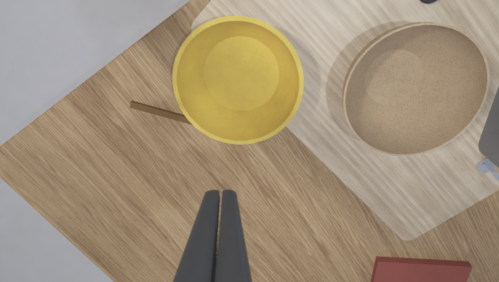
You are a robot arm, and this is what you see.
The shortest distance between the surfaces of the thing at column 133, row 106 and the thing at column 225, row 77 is 3 centimetres.
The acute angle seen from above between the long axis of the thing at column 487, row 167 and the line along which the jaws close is 41°.
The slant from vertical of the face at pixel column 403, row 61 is 90°.
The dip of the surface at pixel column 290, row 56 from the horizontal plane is 71°.
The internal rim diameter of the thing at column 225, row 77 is 14 centimetres.
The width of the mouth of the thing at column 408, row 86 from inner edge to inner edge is 14 centimetres.
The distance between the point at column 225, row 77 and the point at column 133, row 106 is 13 centimetres.
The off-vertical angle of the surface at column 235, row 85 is 90°.
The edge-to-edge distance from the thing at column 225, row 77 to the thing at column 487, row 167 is 27 centimetres.
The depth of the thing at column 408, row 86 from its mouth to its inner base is 7 centimetres.
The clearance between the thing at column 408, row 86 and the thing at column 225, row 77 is 4 centimetres.
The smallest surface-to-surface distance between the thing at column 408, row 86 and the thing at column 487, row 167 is 12 centimetres.
